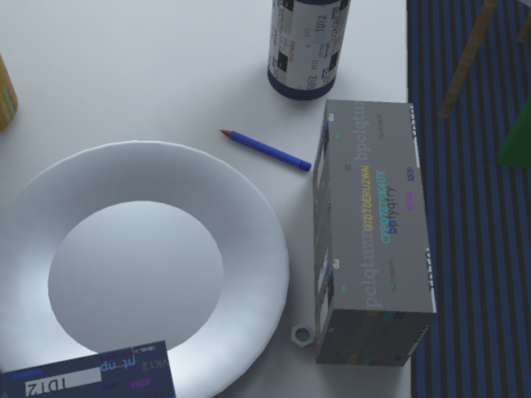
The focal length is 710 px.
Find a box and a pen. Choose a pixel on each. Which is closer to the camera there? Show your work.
Box: at (370, 236), depth ≈ 44.9 cm
Pen: at (267, 150), depth ≈ 59.2 cm
Depths: 44.9 < 59.2
Answer: box
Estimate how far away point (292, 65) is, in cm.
59.6
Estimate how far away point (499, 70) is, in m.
1.92
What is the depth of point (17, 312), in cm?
50.1
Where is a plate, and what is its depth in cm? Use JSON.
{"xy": [142, 263], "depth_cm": 53.4}
